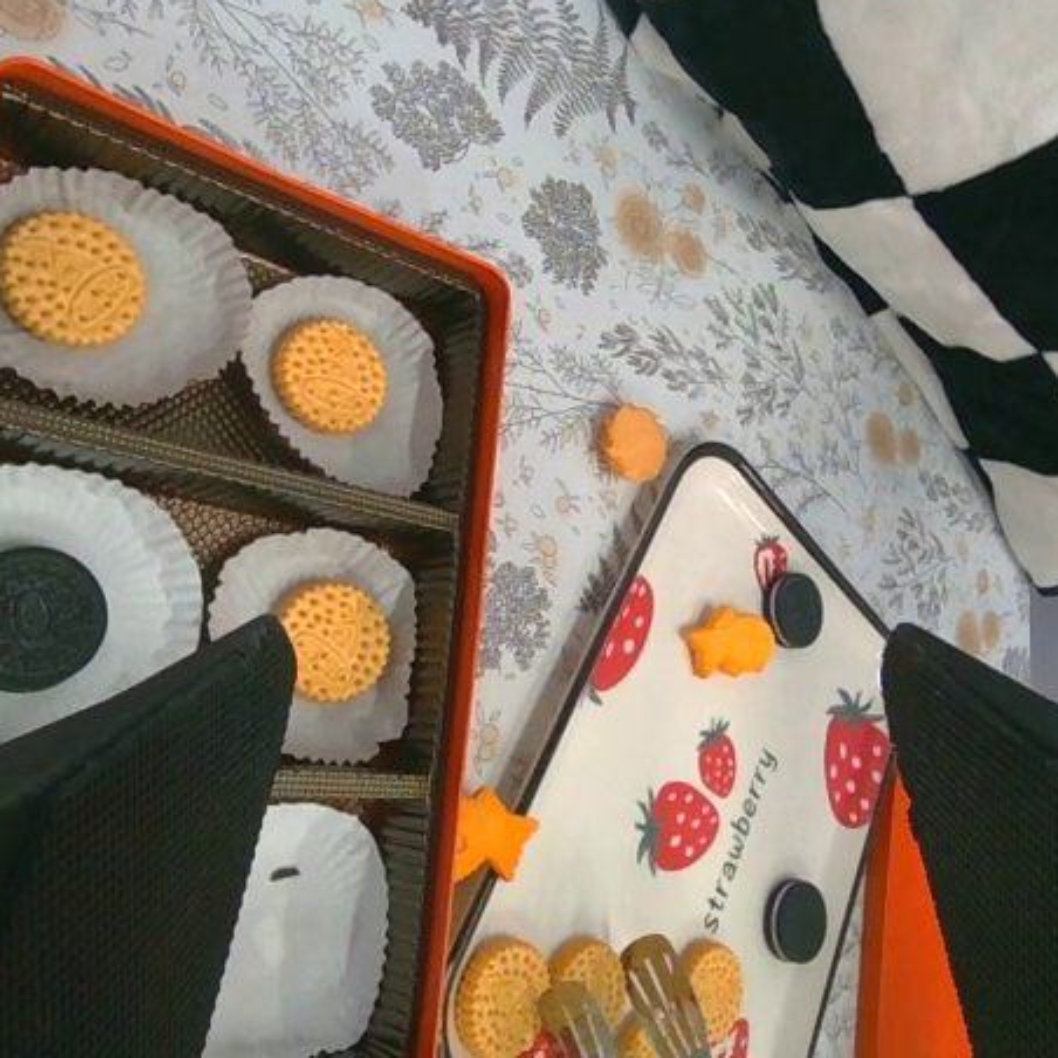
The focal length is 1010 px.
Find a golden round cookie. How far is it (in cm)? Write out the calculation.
Location: (64, 260)
Edge pixels: (70, 211), (70, 345)
Apparent span = 345 - 211 = 134 px
Physical span ≈ 4.7 cm
Depth = focal length · physical span / apparent span = 1010 · 4.7 / 134 = 35.4 cm
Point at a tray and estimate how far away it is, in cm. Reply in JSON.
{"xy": [223, 495], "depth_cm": 36.3}
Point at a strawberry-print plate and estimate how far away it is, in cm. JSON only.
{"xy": [705, 789], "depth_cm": 55.4}
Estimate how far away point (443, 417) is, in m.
0.431
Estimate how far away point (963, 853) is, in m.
0.114
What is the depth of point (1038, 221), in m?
0.552
